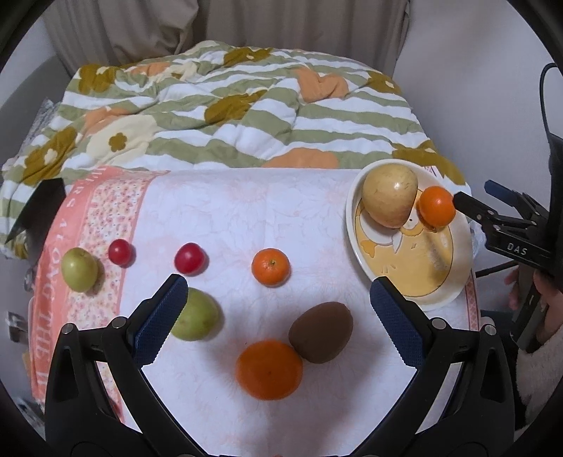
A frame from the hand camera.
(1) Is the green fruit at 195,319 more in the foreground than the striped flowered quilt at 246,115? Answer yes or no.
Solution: yes
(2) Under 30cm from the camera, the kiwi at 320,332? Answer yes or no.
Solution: yes
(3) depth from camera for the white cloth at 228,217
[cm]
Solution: 24.7cm
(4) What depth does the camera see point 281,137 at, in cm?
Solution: 55.4cm
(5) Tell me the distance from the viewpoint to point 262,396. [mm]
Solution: 129mm
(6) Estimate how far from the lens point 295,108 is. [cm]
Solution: 61.9cm
